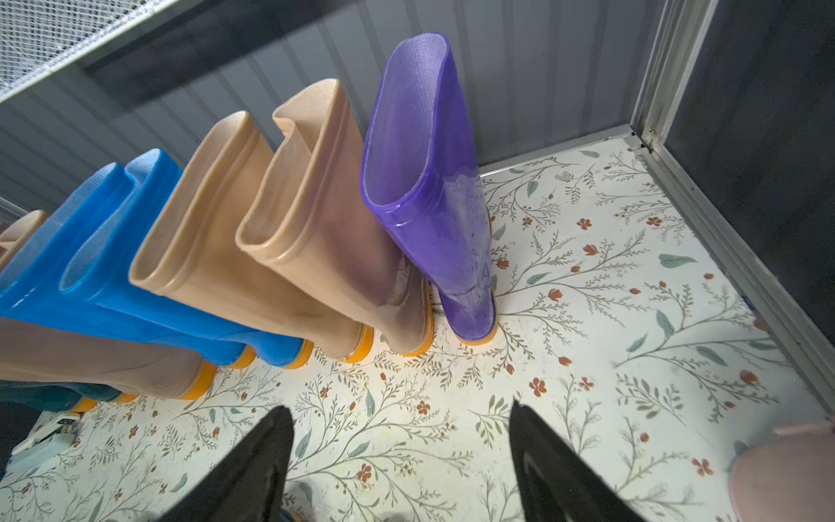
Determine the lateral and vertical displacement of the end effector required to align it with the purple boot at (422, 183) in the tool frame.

0.007 m right / 0.054 m up

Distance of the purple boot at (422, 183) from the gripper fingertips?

~0.094 m

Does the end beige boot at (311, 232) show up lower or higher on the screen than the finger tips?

higher

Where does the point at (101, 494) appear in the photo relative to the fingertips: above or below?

below

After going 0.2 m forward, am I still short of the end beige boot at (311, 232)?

no

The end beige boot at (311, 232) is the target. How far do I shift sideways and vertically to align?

0.055 m left / 0.023 m up

